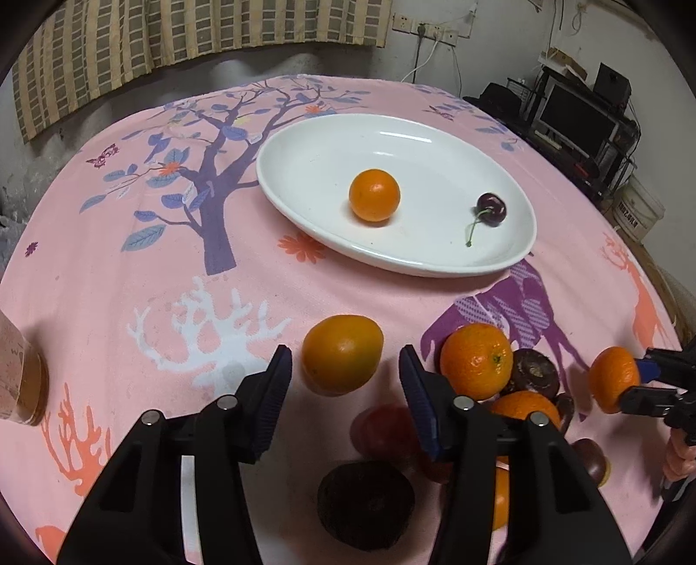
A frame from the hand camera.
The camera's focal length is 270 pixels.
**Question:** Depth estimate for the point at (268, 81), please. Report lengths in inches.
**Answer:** approx. 16.6 inches

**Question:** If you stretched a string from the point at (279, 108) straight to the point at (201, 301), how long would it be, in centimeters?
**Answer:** approx. 33.3 centimeters

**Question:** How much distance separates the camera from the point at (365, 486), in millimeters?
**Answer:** approx. 87 millimeters

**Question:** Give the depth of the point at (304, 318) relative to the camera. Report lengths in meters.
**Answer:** approx. 0.151 meters

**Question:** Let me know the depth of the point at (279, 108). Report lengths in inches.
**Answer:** approx. 13.1 inches

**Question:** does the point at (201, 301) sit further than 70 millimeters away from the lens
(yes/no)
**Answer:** yes

